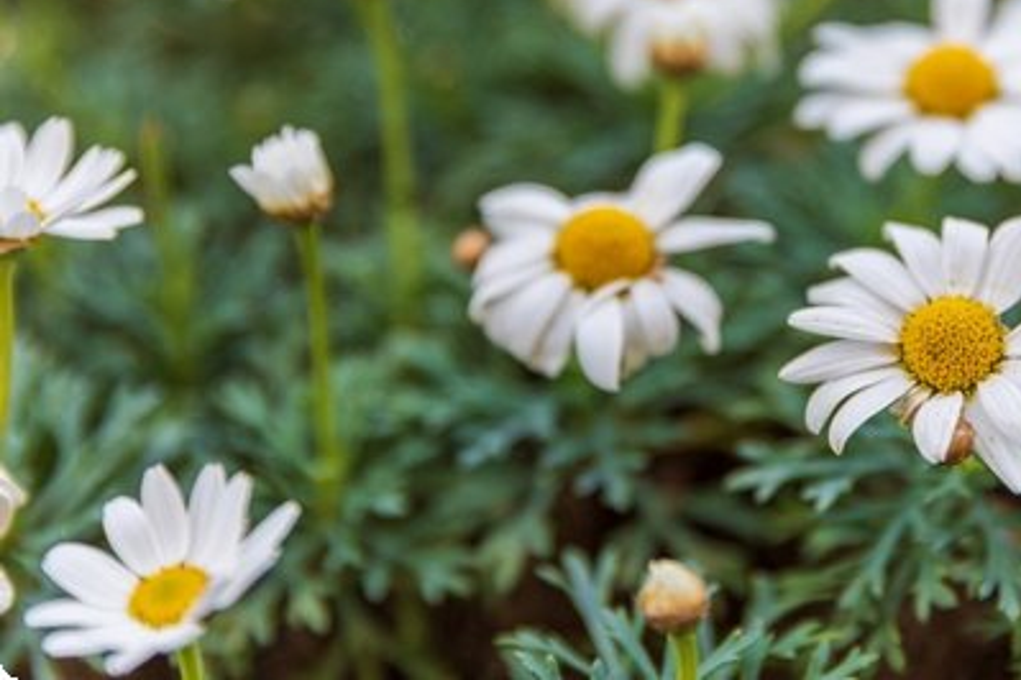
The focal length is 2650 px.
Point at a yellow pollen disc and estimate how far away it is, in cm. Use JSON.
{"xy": [953, 343], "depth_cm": 31.6}
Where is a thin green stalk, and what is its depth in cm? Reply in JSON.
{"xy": [392, 146], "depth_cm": 39.6}
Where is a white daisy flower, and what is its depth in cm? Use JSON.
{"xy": [948, 343], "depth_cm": 31.6}
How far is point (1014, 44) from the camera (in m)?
0.375
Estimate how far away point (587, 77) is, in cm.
45.0
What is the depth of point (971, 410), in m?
0.313
